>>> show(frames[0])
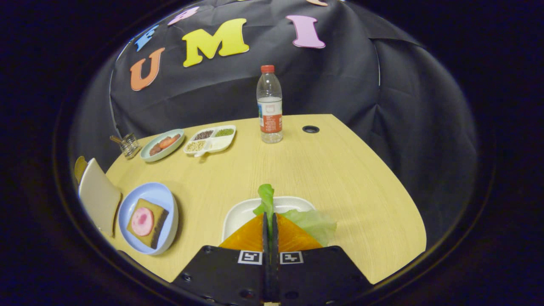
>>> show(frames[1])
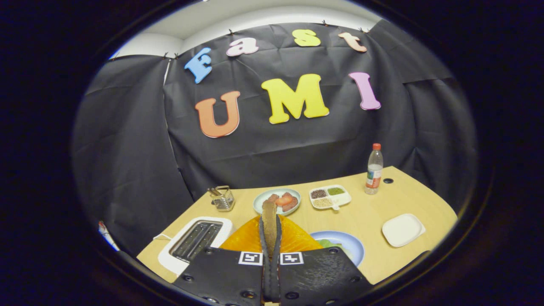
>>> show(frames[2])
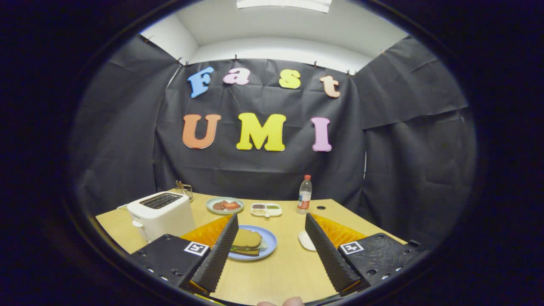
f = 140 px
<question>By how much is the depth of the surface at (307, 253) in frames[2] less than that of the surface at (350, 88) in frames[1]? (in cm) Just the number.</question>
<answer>35.3</answer>
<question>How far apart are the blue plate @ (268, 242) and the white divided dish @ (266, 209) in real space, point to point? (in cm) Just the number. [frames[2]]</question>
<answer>31.0</answer>
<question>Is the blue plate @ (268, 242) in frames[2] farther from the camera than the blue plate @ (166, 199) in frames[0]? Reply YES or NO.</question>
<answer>YES</answer>
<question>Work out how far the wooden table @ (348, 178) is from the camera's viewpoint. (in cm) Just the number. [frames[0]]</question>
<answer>24.2</answer>
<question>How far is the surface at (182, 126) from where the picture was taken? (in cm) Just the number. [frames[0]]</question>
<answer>65.7</answer>
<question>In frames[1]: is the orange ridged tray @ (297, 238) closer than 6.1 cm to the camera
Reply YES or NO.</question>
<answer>NO</answer>
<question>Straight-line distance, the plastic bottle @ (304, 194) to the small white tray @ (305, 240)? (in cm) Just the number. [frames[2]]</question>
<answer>28.8</answer>
